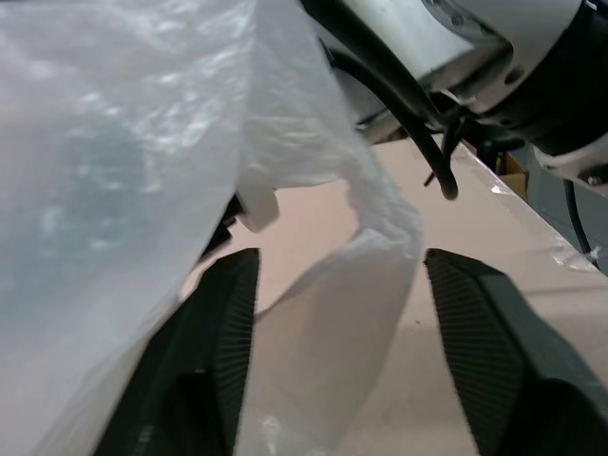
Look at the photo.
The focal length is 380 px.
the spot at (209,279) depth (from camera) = 0.079 m
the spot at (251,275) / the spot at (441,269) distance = 0.048 m
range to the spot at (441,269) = 0.094 m
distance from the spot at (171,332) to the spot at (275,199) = 0.058 m
